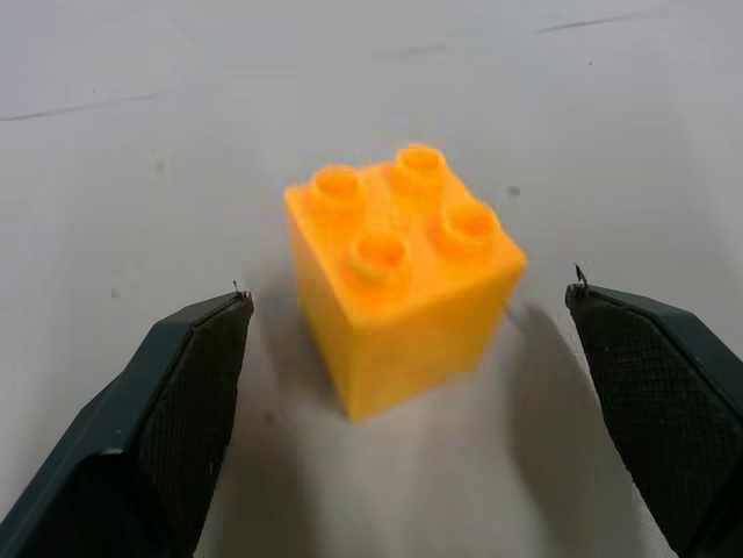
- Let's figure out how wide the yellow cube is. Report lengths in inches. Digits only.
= 1.7
